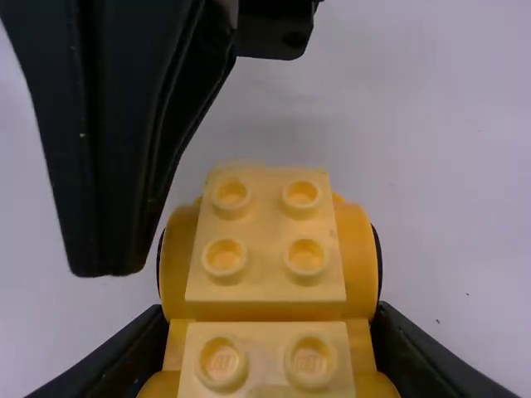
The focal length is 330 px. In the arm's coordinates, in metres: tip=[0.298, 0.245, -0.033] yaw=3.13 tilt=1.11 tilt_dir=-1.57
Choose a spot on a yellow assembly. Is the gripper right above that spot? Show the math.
Yellow assembly: pixel (264, 282)
Where the gripper would land: (268, 322)
Gap right in the picture ≈ -0.001 m
Gap up in the picture ≈ -0.002 m
Picture right, in the arm's axes = (cos(yaw), sin(yaw)) = (cos(3.13), sin(3.13)) = (-1.000, 0.012)
Picture up, in the arm's axes = (-sin(yaw), cos(yaw)) = (-0.012, -1.000)
Move = gap right · picture right + gap up · picture up = -0.001 · (-1.000, 0.012) + (-0.002) · (-0.012, -1.000) = (0.001, 0.002) m
New position = tip + move = (0.298, 0.245) + (0.001, 0.002) = (0.299, 0.247) m
Distance to move = √(0.001² + 0.002²) = 0.002 m
Lined up (within 0.02 m)? 0.002 < 0.02, so yes
